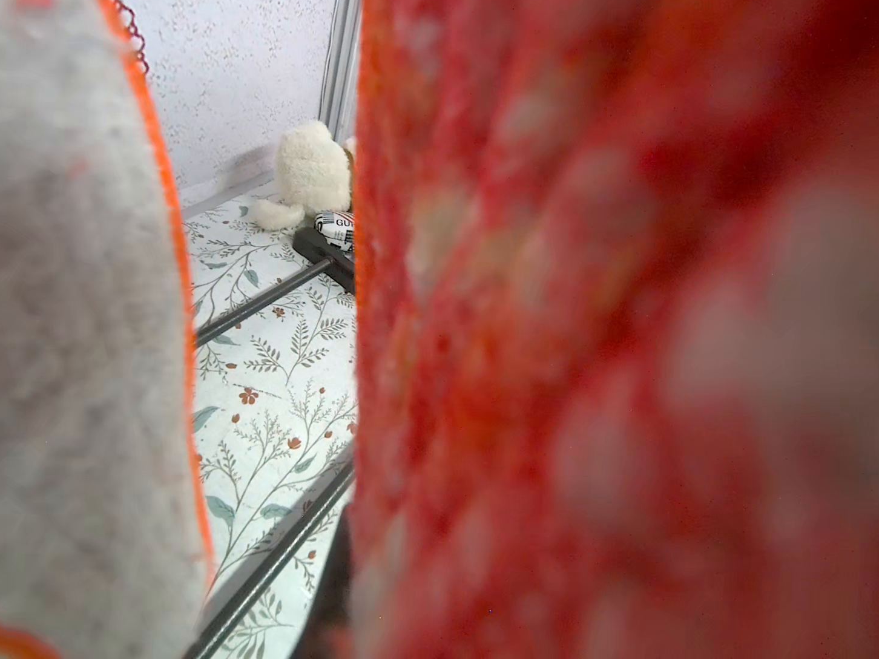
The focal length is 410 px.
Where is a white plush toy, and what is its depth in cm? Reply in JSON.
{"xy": [314, 166], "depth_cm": 56.4}
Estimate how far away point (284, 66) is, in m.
0.58
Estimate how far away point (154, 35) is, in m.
0.41
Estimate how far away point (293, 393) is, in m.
0.38
